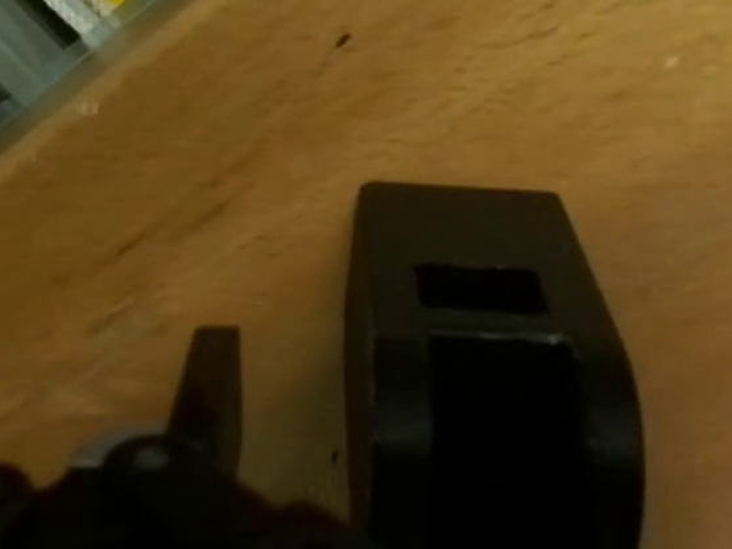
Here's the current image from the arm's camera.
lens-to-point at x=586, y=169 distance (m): 0.212
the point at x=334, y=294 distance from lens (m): 0.230
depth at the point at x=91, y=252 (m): 0.223
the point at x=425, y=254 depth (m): 0.190
